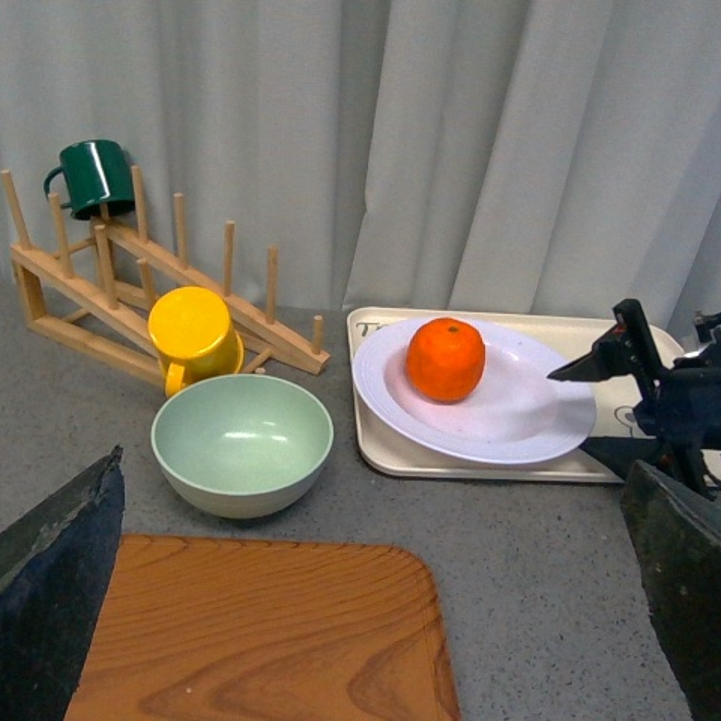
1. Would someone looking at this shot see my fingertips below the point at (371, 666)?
no
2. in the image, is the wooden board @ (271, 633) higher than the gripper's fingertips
no
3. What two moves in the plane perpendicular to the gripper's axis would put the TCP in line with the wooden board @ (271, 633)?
left 4 centimetres and down 26 centimetres
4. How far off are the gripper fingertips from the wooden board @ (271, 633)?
31 centimetres
